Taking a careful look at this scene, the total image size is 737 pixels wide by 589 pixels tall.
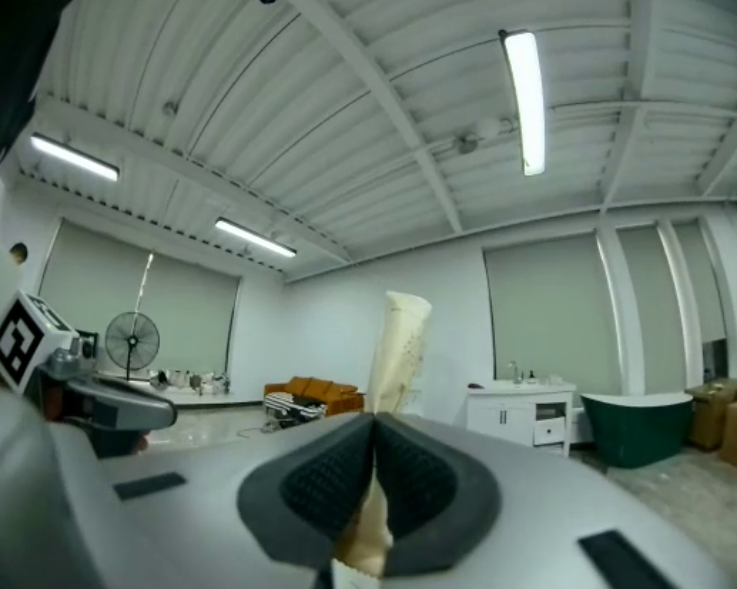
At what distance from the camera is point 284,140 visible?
5.694 ft

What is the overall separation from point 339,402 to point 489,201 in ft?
10.673

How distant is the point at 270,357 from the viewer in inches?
174.00

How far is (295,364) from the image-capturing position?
418.4cm

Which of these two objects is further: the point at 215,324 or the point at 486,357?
the point at 215,324

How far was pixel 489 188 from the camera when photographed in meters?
2.225

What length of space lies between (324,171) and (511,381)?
3.196m

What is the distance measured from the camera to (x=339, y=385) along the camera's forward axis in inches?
128.69

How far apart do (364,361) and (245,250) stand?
2640 mm

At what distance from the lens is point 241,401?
3.677 meters

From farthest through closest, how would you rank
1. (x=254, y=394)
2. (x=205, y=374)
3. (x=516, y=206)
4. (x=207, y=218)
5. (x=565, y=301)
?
(x=254, y=394), (x=205, y=374), (x=207, y=218), (x=516, y=206), (x=565, y=301)

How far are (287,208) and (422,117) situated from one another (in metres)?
2.020

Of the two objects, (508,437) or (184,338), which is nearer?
(508,437)

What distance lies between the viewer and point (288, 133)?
1.665 meters

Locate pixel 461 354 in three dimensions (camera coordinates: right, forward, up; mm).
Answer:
(1203, 2598, -771)

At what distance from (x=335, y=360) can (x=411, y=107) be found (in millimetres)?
3611

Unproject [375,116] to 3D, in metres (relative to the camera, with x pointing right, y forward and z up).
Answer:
(0.055, 1.528, 1.496)

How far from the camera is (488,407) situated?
70.04 inches

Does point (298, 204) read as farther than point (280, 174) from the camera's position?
Yes

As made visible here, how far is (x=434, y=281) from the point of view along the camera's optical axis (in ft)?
10.142

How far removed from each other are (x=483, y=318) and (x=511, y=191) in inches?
63.98

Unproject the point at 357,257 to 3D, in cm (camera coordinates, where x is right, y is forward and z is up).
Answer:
(-20.1, 378.2, 65.7)

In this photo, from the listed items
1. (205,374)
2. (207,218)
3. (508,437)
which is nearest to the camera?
(508,437)
